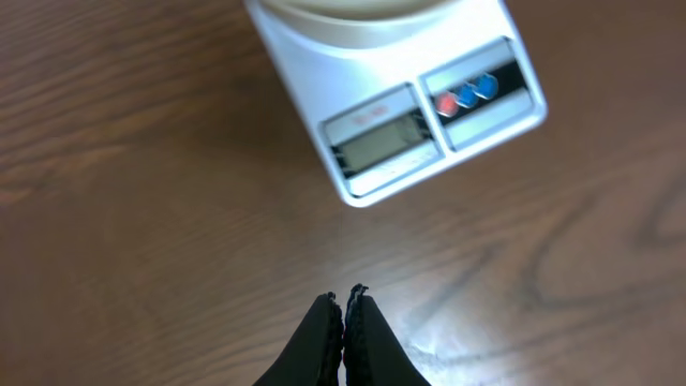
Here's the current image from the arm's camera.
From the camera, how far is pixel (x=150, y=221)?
The depth of pixel (x=150, y=221) is 9.6 inches.

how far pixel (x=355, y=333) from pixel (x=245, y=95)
The distance from pixel (x=355, y=333) to pixel (x=245, y=95) is 8.4 inches.

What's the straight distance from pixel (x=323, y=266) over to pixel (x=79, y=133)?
The vector from pixel (x=323, y=266) to pixel (x=79, y=133) has a length of 7.8 inches.

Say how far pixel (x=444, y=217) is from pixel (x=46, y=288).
A string stretched from pixel (x=444, y=217) to pixel (x=46, y=288) would measure 11.2 inches.

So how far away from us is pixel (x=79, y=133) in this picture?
The estimated depth of pixel (x=79, y=133) from the camera is 9.7 inches.

